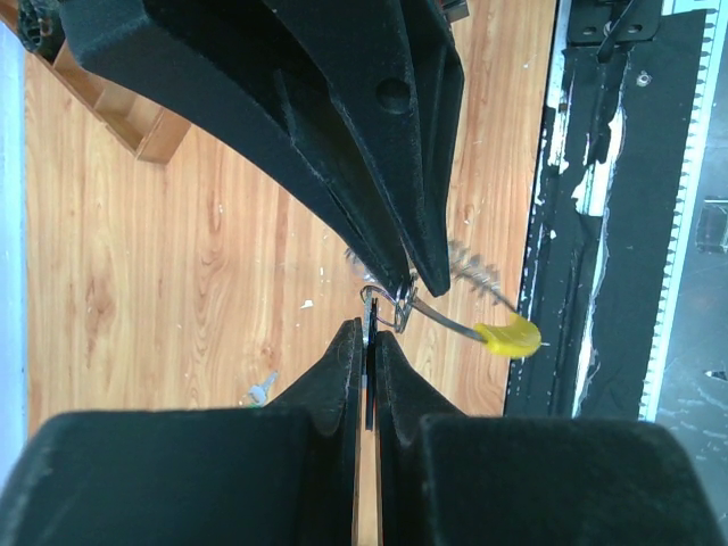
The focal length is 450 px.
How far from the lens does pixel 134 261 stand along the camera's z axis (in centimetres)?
59.2

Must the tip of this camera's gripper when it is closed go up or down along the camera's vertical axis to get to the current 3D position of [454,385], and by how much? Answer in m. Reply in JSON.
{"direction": "down", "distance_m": 0.093}

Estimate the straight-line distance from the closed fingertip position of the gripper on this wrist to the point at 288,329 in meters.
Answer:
0.387

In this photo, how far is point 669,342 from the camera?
390 mm

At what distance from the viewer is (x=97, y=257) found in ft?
2.017

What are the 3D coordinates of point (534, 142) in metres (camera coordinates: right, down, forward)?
(0.153, -0.126, 0.415)

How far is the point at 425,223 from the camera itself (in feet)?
0.439

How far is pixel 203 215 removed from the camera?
21.55 inches

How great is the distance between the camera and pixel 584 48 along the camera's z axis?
1.292ft

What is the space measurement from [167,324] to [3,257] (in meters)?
0.309

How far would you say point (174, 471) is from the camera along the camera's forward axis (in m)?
0.031

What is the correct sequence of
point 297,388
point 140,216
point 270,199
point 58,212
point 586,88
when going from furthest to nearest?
point 58,212 > point 140,216 > point 270,199 > point 586,88 > point 297,388

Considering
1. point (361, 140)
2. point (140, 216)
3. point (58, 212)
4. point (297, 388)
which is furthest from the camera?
point (58, 212)

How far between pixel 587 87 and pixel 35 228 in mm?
744

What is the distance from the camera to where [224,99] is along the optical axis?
0.312 ft

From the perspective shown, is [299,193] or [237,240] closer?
[299,193]

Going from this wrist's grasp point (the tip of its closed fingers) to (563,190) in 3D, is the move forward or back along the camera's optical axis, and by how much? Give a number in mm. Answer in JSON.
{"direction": "forward", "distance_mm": 261}

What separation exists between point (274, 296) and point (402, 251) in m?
0.392

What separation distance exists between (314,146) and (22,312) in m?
0.778

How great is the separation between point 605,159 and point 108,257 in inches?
24.21

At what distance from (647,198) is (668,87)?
3.70 inches

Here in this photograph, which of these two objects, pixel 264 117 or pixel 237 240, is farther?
pixel 237 240

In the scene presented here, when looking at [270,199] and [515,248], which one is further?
[270,199]

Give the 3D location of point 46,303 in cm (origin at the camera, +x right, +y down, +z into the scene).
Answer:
(-48.7, 3.9, 65.9)

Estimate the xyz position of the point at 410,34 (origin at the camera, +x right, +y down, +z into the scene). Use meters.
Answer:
(0.011, -0.066, 0.119)

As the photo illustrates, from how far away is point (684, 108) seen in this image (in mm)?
371

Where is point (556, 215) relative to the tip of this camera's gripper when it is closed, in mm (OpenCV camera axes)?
(175, -76, 265)
